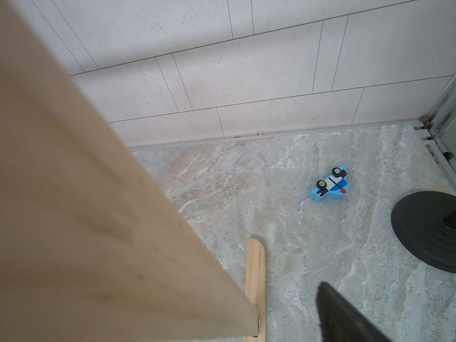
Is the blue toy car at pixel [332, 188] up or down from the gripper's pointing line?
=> down
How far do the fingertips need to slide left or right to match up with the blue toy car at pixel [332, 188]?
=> right by 19.0cm
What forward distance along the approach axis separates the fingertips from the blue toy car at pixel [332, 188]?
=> approximately 24.2cm
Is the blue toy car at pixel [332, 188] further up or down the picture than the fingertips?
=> up
